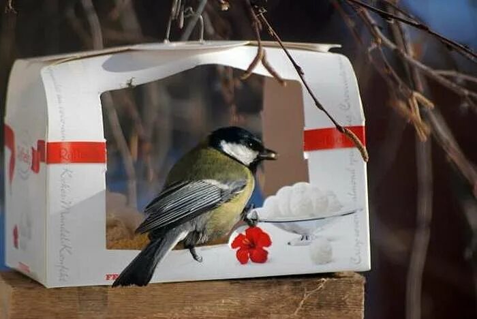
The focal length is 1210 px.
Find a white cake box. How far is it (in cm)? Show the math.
Position in the image: (81, 186)
Edge pixels: (5, 161), (364, 167)
Size in pixels = √((364 - 5)² + (167 - 161)²) = 359 px
Physical size ≈ 22.0 cm
Depth = focal length · physical size / size in pixels = 1210 · 22.0 / 359 = 74.2 cm
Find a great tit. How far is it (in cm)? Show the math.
Position in the image: (198, 199)
Edge pixels: (114, 286), (254, 136)
Size in pixels = √((254 - 114)² + (286 - 136)²) = 205 px
Physical size ≈ 12.5 cm
Depth = focal length · physical size / size in pixels = 1210 · 12.5 / 205 = 73.8 cm
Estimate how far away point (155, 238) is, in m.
0.73
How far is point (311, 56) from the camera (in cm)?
76.2
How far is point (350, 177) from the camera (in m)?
0.75
